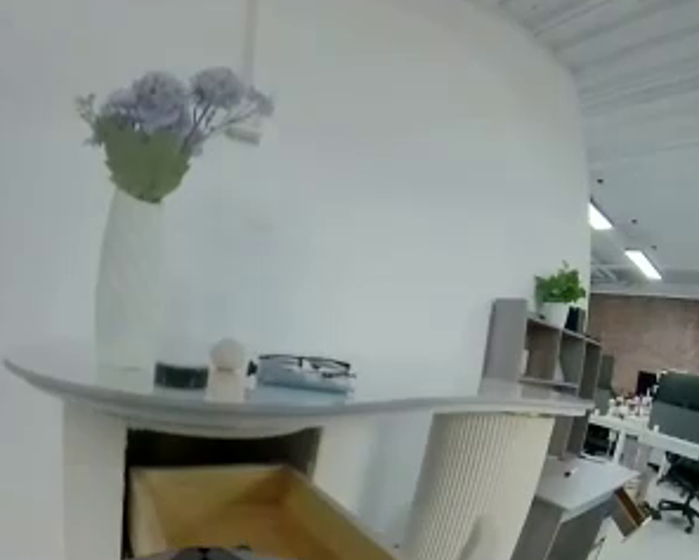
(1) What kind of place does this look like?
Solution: An office
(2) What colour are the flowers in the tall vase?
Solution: Pale purple
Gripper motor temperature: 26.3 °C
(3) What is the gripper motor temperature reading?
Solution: 26.3 °C
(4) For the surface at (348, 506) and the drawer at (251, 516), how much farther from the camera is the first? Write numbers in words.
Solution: sixty-three centimetres
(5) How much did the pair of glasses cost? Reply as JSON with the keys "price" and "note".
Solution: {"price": null, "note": "The price can't be told from a photo."}
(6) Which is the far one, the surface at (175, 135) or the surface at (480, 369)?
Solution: the surface at (480, 369)
